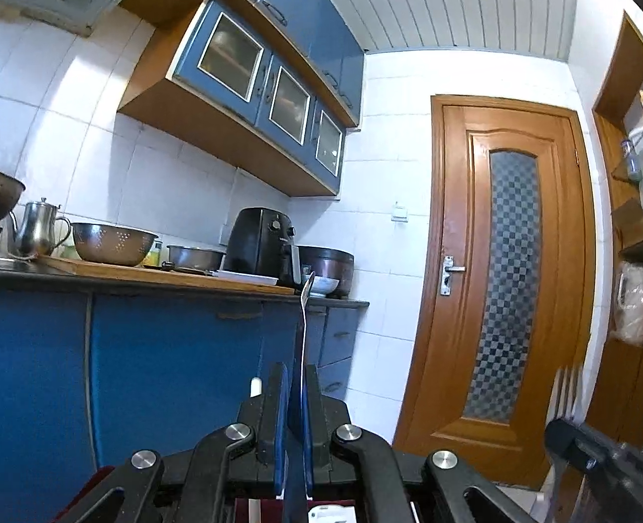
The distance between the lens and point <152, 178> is 38 inches.
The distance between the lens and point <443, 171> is 56 inches.
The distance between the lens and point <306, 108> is 50 inches.
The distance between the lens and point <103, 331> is 15 inches.
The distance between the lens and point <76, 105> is 25 inches.
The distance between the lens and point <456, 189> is 54 inches.
